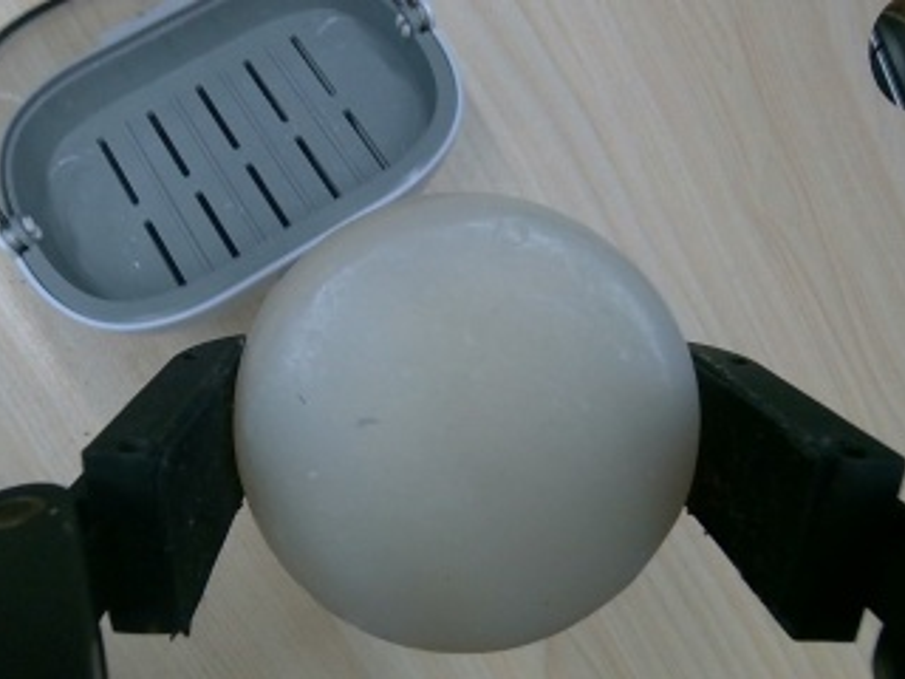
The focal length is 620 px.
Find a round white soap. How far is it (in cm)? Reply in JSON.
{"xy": [465, 397], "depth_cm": 7.7}
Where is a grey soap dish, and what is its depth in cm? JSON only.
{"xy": [188, 131], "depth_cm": 17.2}
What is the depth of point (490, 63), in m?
0.225
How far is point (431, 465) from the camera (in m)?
0.078
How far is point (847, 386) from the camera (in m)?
0.258
